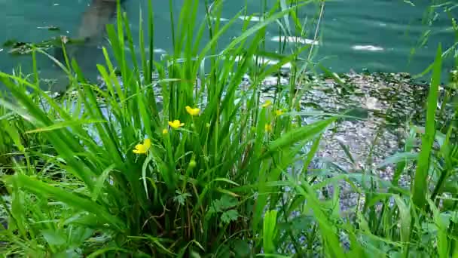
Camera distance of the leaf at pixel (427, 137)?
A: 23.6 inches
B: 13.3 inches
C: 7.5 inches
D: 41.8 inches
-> D
